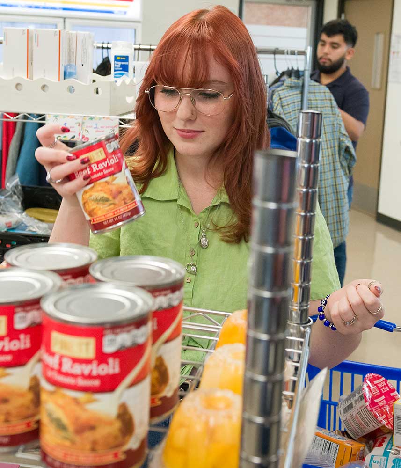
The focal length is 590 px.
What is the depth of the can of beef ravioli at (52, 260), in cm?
77.6
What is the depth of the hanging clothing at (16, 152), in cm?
318.4
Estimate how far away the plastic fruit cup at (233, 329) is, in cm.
90.0
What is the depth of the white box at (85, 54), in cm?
197.5
